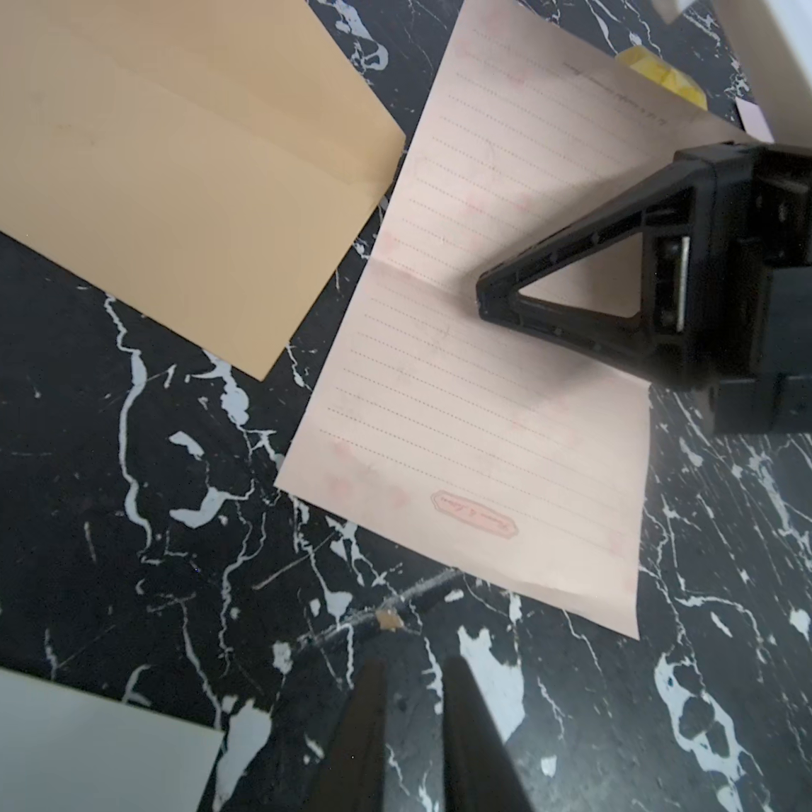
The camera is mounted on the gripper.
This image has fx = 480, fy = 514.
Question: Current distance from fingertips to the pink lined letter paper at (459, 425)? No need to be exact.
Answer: about 10 cm

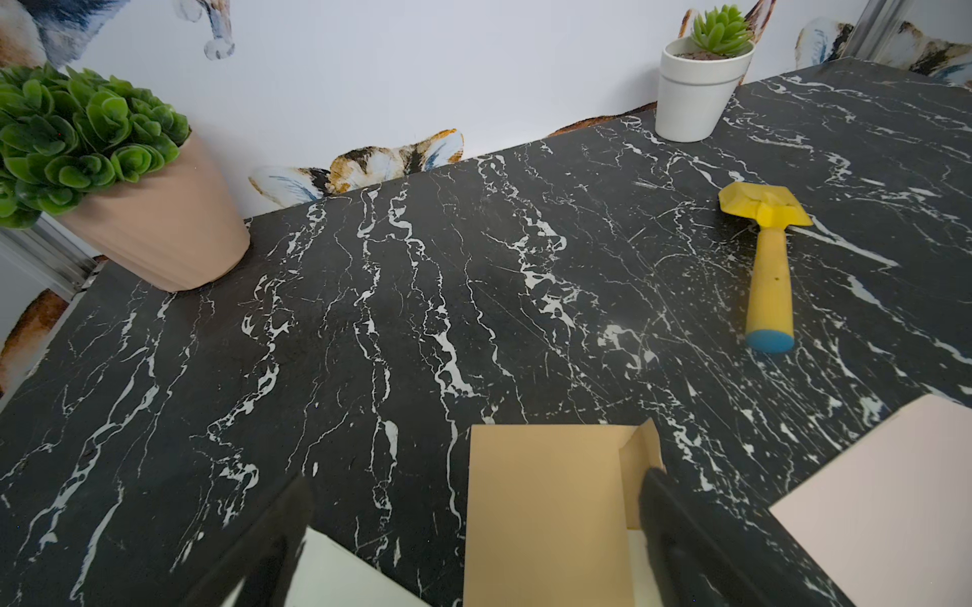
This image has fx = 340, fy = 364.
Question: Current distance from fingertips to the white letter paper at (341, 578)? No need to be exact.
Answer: about 15 cm

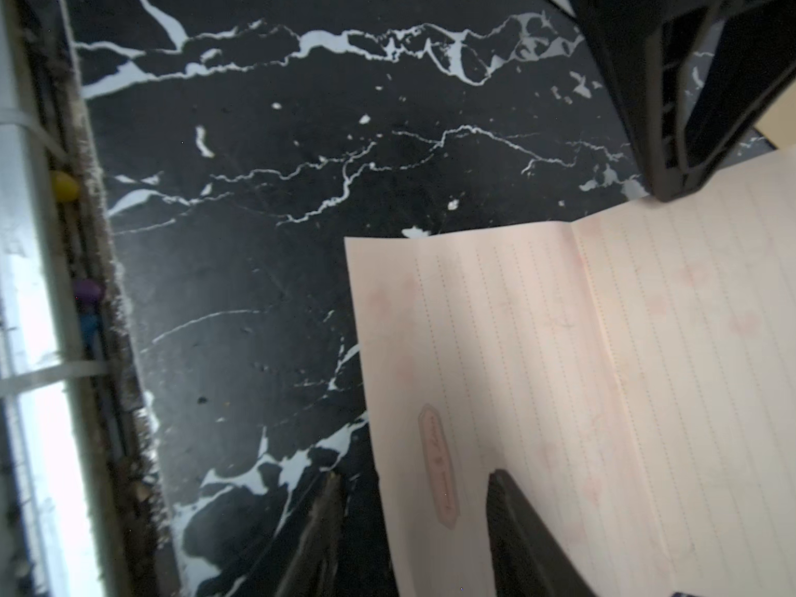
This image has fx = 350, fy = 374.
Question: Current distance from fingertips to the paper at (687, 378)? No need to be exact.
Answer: about 11 cm

